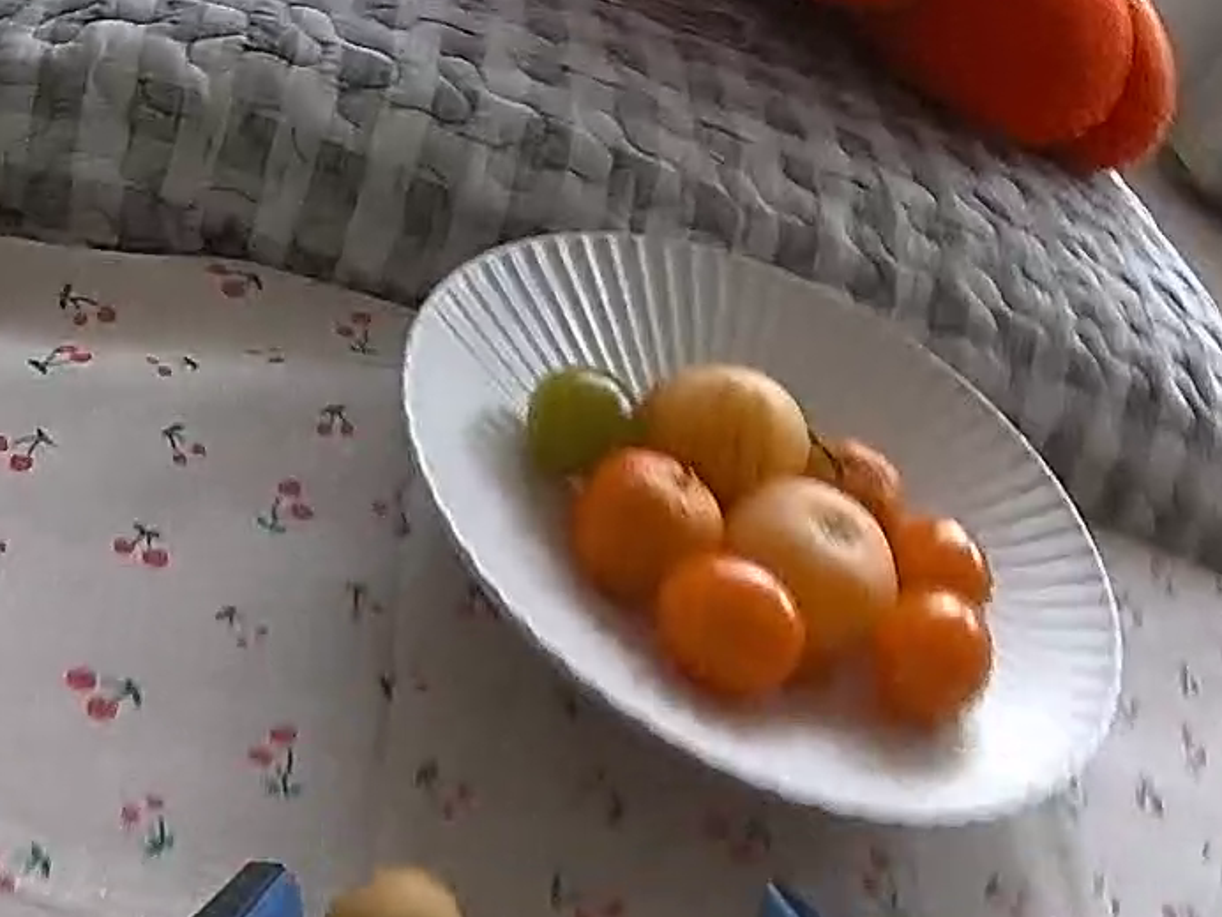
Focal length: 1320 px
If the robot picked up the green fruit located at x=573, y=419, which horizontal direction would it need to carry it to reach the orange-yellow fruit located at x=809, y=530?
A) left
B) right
B) right
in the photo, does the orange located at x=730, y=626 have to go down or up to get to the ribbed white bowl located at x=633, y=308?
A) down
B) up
B) up
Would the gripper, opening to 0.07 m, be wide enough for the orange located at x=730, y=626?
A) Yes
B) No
A) Yes
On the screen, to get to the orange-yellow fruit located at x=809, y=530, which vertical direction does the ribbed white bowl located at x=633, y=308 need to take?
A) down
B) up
A) down
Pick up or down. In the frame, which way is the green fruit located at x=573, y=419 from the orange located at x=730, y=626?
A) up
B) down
A) up
